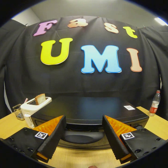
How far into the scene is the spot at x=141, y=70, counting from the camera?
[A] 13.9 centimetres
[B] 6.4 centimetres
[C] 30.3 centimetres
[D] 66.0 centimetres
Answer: [D] 66.0 centimetres
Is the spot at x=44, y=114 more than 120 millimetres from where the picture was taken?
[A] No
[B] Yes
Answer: [B] Yes
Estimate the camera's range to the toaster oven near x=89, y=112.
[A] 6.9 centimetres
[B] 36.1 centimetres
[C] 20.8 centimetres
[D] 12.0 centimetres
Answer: [C] 20.8 centimetres
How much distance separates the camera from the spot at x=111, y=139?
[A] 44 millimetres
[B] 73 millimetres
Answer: [B] 73 millimetres
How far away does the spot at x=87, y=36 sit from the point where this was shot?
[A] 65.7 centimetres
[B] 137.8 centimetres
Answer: [A] 65.7 centimetres
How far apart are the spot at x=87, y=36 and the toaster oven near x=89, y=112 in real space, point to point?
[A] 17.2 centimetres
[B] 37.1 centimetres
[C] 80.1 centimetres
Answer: [C] 80.1 centimetres
